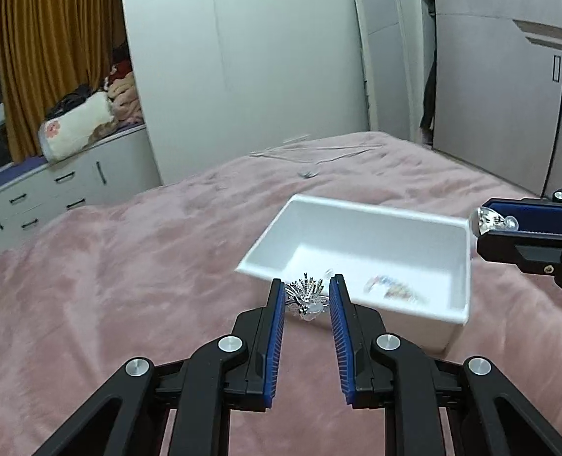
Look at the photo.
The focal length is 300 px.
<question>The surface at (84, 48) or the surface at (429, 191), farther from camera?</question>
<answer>the surface at (84, 48)</answer>
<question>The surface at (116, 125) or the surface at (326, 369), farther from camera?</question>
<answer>the surface at (116, 125)</answer>
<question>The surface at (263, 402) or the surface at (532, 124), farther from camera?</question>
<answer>the surface at (532, 124)</answer>
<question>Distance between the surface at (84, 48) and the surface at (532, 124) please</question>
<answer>2704 mm</answer>
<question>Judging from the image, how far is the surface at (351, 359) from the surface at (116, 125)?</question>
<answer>1678 mm</answer>
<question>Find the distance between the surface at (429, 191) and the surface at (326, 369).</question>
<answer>458 mm</answer>
